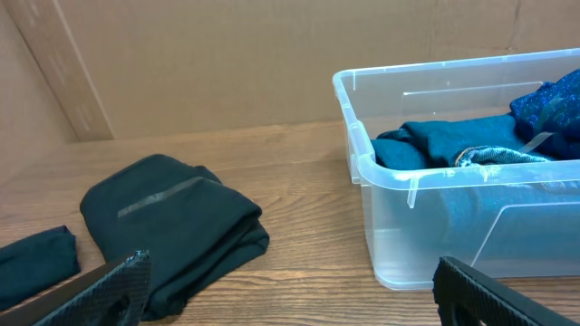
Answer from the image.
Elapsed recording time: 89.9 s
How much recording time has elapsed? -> The elapsed recording time is 89.9 s.
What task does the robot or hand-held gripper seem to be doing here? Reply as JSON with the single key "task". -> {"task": "putting folded clothes or cloths into a bin"}
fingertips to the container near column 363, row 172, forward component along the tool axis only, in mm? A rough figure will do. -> Looks like 107 mm.
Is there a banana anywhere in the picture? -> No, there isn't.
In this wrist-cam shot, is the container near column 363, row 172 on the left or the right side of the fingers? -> It's right for the container near column 363, row 172.
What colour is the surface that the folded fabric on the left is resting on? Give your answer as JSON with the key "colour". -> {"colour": "brown"}
